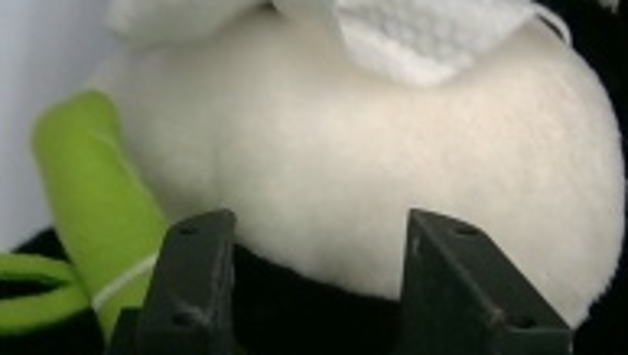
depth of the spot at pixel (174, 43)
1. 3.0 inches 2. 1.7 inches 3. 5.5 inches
3.
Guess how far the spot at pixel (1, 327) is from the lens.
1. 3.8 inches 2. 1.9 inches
1.
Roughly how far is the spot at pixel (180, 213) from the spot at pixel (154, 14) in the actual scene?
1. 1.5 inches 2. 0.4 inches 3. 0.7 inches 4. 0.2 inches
1.
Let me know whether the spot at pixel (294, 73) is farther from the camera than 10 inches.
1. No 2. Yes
1.
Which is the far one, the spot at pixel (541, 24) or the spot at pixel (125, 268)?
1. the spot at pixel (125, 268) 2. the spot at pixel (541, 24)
2.
